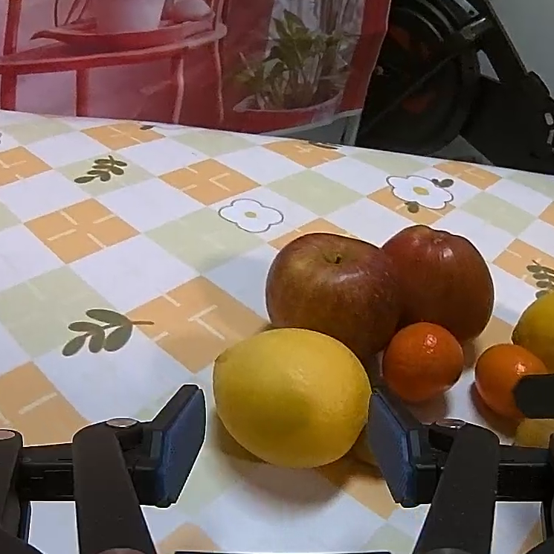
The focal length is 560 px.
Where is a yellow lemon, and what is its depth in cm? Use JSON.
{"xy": [291, 398], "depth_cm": 19.9}
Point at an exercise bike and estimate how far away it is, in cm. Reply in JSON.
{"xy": [490, 30], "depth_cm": 120.9}
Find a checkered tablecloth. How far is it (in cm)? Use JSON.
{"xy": [13, 241], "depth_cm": 31.8}
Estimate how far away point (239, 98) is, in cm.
108.5
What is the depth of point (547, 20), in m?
1.319
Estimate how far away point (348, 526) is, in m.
0.206
